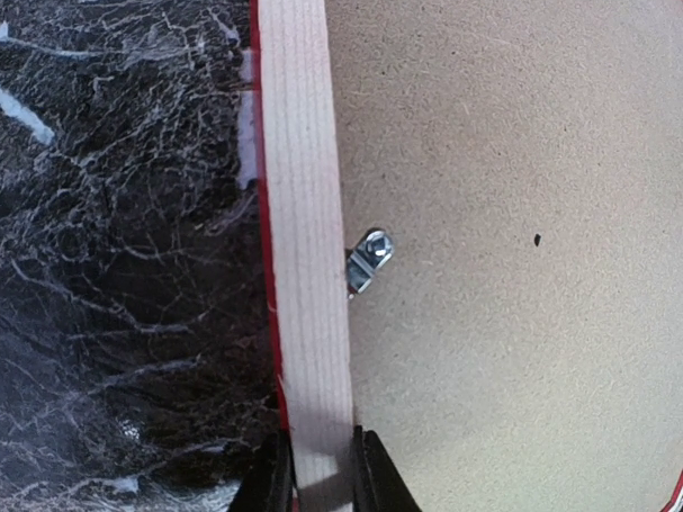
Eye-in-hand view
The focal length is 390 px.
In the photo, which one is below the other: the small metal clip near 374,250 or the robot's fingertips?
the robot's fingertips
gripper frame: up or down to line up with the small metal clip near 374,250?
up
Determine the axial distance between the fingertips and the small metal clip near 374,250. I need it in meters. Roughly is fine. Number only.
0.02
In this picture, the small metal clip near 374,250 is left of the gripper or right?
right
